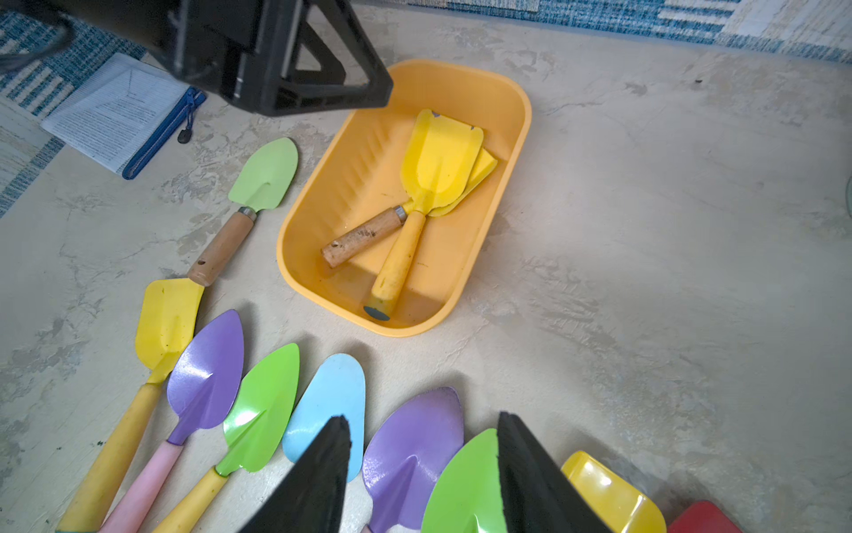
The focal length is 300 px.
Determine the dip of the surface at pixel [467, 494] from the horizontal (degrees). 9 deg
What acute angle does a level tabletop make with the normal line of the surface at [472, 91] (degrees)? 6 deg
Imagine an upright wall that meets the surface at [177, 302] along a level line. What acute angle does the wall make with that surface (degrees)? 86 deg
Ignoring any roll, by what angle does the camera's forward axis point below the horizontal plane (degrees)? 68 deg
